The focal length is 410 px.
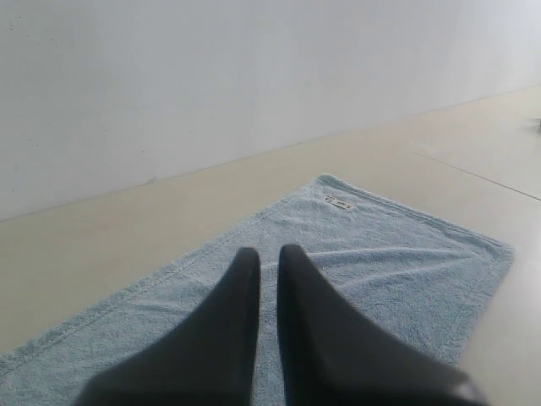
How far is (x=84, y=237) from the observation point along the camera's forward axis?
61.5cm

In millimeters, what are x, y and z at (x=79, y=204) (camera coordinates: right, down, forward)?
(-316, 34, 702)

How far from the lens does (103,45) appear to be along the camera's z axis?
62.7cm

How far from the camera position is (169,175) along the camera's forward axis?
0.799 meters

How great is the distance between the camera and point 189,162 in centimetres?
81.4

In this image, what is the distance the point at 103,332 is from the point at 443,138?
0.893 m

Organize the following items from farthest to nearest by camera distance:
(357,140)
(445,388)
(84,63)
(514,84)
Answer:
1. (514,84)
2. (357,140)
3. (84,63)
4. (445,388)

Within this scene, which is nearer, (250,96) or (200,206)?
(200,206)

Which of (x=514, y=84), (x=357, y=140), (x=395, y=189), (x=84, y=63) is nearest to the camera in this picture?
(x=84, y=63)

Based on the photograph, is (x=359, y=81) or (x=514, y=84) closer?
(x=359, y=81)

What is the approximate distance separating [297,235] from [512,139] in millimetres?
721

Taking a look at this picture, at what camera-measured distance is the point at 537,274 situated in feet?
1.863

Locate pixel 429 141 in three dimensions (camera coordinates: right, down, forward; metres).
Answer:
(0.391, -0.103, 1.015)

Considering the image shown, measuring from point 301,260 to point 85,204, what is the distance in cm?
67.6

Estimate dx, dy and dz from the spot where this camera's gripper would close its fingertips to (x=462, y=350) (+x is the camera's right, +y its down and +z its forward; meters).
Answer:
(0.205, 0.145, 0.328)

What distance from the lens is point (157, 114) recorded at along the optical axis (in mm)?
728

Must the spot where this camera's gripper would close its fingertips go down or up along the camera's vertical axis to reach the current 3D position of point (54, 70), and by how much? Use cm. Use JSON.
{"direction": "up", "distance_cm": 19.5}

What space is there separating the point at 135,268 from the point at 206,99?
1.158 ft

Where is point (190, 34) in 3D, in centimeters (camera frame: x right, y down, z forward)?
(-13.0, -25.0, 69.9)

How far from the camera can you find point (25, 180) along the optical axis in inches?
25.39

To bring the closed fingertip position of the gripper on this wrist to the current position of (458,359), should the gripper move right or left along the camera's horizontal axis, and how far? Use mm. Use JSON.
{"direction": "right", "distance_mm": 196}

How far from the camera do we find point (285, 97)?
0.891m

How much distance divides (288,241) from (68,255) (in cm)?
30.6

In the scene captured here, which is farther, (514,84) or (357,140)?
(514,84)

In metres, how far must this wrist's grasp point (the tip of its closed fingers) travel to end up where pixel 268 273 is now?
0.438

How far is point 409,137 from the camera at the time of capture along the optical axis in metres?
1.042

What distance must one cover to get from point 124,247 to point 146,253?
3.7cm
